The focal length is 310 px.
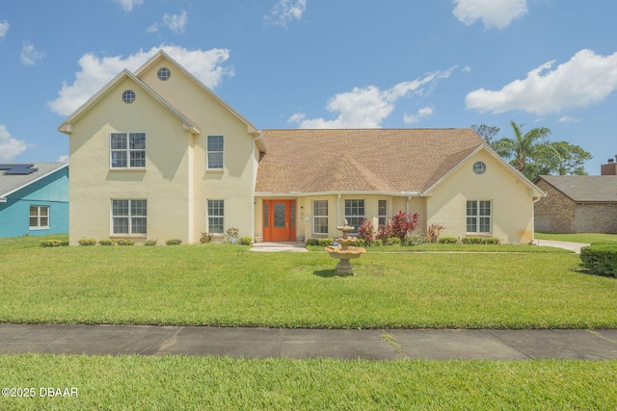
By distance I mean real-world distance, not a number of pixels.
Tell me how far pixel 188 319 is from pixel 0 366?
2.41 m

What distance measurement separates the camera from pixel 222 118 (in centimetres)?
1727

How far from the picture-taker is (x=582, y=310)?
617 cm

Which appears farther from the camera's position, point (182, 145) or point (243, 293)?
point (182, 145)

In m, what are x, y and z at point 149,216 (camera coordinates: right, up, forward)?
(-8.49, -0.57, 16.62)

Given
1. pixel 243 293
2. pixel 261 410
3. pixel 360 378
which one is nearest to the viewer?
pixel 261 410

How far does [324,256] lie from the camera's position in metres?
12.4

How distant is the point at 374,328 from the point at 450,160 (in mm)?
16512

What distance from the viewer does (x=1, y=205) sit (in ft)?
70.5

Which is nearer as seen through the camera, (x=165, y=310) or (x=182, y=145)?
(x=165, y=310)

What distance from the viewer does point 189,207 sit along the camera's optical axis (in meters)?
16.7

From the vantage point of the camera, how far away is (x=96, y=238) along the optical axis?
16.6m

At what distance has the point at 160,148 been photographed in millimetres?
16578

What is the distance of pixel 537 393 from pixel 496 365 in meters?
0.62

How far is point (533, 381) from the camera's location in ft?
12.2

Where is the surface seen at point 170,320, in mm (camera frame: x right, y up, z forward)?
(-2471, -2049, 5547)

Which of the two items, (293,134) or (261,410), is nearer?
(261,410)

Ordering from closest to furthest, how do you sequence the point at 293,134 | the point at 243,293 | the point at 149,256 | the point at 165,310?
the point at 165,310
the point at 243,293
the point at 149,256
the point at 293,134

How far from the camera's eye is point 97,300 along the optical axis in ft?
21.9

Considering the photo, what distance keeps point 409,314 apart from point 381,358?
174 centimetres

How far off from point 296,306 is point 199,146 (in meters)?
13.6

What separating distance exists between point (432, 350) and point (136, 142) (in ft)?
56.6

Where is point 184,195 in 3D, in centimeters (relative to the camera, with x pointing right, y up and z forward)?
(-661, 51, 1656)
